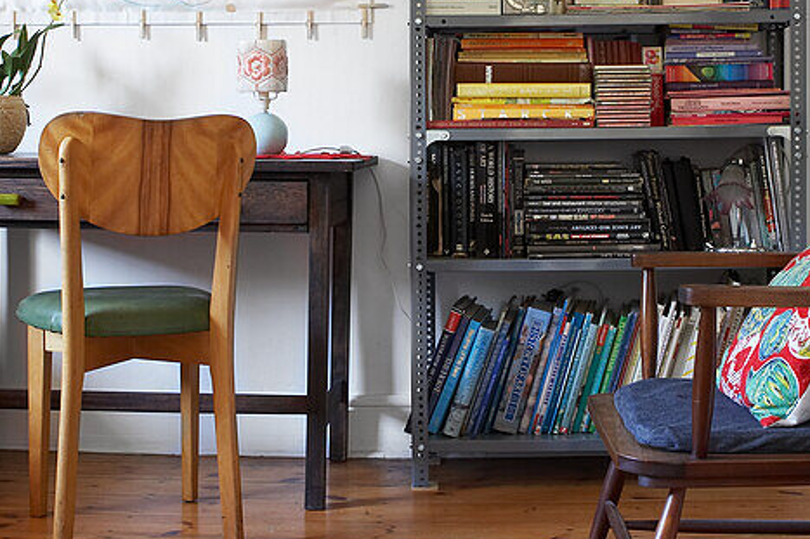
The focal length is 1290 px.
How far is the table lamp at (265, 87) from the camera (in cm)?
324.2
